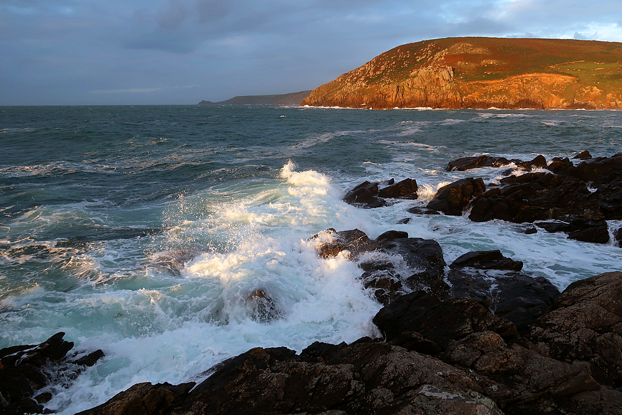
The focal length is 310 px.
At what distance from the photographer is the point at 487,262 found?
7953mm

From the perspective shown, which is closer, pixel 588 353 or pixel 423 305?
pixel 588 353

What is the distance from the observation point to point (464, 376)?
143 inches

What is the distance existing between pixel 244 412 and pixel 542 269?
820 centimetres

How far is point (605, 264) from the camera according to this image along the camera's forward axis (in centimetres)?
837

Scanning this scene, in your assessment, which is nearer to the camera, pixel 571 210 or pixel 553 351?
pixel 553 351

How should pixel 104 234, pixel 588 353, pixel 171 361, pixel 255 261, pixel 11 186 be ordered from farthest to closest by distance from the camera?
pixel 11 186 > pixel 104 234 > pixel 255 261 > pixel 171 361 > pixel 588 353

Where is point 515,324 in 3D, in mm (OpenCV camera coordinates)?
(3549, 2025, 5453)

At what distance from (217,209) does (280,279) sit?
255 inches

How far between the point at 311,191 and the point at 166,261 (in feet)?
26.6

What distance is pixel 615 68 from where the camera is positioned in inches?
2933

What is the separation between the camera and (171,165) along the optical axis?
22.0 metres

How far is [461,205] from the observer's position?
12.7 m

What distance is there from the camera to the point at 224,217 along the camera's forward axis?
12336mm

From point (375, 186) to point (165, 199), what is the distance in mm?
9960

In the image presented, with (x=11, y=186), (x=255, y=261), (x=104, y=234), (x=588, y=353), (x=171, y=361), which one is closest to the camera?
(x=588, y=353)

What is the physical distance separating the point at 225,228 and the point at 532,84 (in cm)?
9018

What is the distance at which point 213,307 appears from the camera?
6.84 metres

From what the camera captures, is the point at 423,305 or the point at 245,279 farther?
the point at 245,279

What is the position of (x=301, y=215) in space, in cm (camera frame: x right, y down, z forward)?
(-38, 32, 1228)

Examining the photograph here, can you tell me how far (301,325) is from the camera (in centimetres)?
642

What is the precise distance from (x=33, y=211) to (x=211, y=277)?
32.5 ft

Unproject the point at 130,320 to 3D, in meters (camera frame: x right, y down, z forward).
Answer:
(-3.74, 2.34, 6.54)
